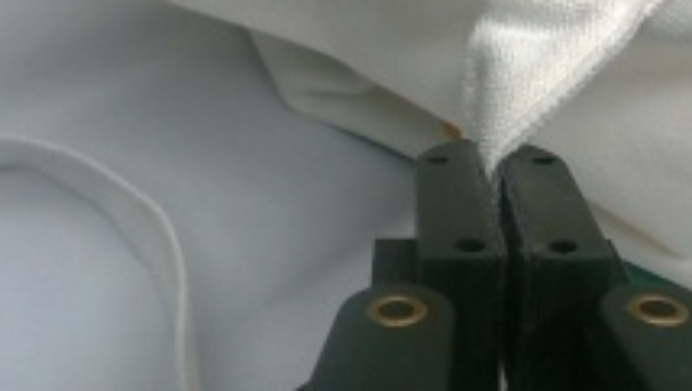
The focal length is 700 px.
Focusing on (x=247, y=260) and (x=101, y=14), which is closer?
(x=247, y=260)

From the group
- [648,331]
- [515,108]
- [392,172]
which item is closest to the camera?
[648,331]

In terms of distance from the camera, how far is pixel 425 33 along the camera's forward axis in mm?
126

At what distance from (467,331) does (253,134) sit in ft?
0.444

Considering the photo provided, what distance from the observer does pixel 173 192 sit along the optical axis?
0.634ft

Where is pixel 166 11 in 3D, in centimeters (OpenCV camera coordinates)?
(-5.6, -5.9, 23.5)

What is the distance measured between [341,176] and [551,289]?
12.4cm

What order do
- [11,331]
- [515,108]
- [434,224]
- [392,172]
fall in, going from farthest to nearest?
[392,172] → [11,331] → [515,108] → [434,224]

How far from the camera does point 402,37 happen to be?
0.131 metres

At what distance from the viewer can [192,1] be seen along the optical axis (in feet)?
0.509

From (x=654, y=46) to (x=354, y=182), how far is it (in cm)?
9.7

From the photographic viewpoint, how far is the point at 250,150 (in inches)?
8.03

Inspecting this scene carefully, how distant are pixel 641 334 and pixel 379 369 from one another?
2.7 centimetres

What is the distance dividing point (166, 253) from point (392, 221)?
59mm

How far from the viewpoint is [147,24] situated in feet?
0.757

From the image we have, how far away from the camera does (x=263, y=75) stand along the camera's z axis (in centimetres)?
22.2

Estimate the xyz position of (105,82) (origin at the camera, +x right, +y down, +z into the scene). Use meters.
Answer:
(-0.068, -0.032, 0.214)

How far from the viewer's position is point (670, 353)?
6.5cm

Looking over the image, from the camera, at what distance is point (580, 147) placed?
0.479 feet

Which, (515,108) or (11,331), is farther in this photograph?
(11,331)

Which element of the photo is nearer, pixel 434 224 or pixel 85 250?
pixel 434 224

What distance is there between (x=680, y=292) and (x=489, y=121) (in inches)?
1.88

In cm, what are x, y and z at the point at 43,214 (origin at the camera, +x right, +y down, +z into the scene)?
(-7.5, 0.5, 18.7)
